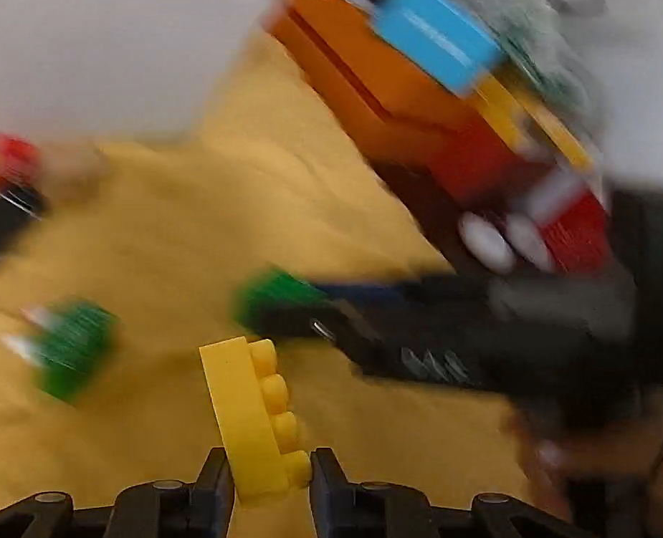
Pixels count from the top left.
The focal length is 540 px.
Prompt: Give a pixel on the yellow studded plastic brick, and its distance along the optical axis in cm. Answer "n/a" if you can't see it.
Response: (254, 420), 13.8 centimetres

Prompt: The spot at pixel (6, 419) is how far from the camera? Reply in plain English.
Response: 17.0 centimetres or so.

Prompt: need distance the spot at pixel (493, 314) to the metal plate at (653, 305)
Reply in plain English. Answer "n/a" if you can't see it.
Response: n/a

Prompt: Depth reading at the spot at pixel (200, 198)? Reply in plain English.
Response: Roughly 31.1 centimetres from the viewpoint.

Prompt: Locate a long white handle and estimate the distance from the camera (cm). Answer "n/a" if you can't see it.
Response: n/a

